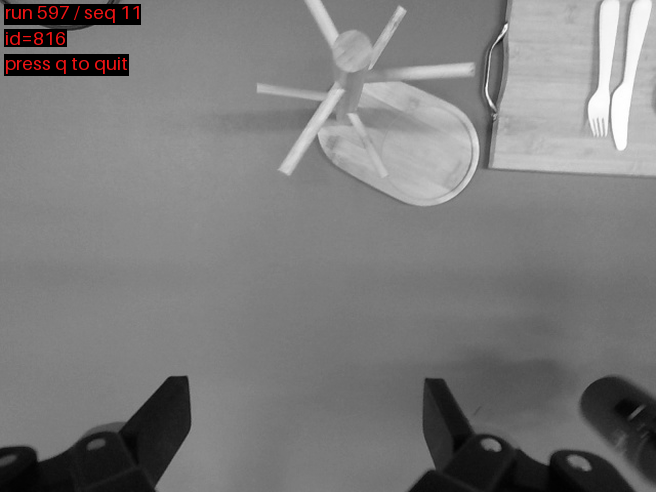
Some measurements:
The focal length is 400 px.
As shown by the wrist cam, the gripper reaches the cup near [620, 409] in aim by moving down.
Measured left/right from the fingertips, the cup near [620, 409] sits 0.333 m to the right.
